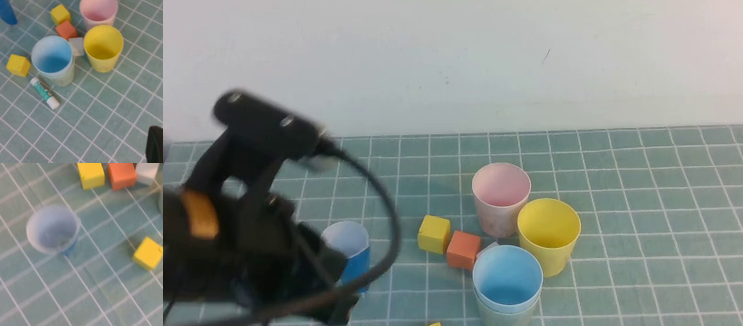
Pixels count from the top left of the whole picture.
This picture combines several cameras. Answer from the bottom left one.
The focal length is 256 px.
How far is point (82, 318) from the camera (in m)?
0.375
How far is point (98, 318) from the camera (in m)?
0.377
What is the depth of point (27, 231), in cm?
27.5
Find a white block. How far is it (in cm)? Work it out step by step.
Position in the image: (147, 168)
Edge pixels: (136, 167), (156, 173)
Apparent size = sqrt((156 - 136)^2 + (173 - 167)^2) = 21 px
Actual size ≈ 3.3 cm
Depth = focal length * actual size / apparent size = 256 * 3.3 / 21 = 40.2 cm
